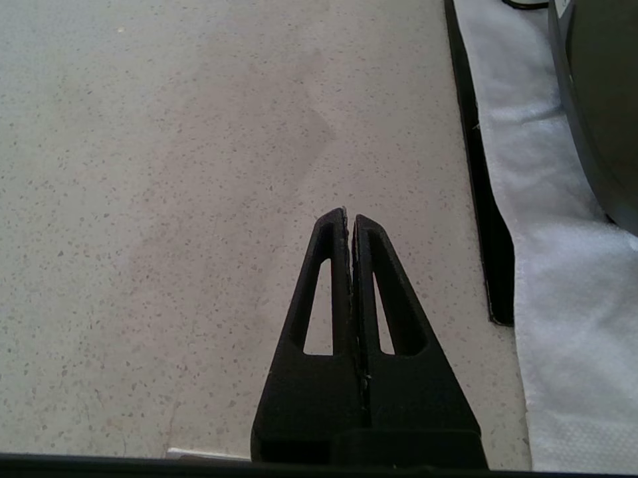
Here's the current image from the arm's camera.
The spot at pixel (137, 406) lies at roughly 0.276 metres from the camera.
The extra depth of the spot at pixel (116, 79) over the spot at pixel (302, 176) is 0.063 metres.
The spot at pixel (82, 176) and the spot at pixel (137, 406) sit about 0.214 metres from each other.
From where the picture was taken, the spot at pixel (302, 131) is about 0.419 metres away.
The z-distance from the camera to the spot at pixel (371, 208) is 0.370 metres.
